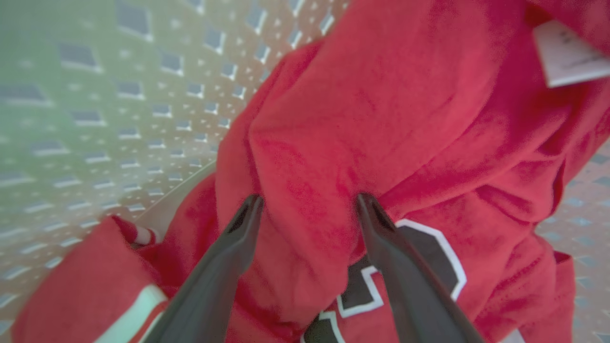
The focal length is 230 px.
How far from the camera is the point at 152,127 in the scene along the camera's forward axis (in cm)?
8.9

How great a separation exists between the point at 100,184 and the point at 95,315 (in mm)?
54

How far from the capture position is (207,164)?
147mm

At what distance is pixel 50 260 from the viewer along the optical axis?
100mm

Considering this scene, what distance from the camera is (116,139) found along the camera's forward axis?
81 mm

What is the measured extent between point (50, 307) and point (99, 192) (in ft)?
0.183

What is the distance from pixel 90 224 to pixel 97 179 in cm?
3.2

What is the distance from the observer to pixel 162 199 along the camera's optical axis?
14.2 cm

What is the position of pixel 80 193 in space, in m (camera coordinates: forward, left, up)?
(0.089, 0.089, -0.005)

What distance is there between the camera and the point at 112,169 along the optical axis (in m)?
0.092

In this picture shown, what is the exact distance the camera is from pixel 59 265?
10.1cm

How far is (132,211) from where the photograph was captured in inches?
5.03

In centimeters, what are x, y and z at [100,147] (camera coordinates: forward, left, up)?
(7.9, 7.1, 1.2)

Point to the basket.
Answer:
[95,95]

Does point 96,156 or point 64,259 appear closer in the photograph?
point 96,156

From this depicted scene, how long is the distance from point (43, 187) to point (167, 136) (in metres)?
0.044

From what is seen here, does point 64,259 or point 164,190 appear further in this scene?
point 164,190
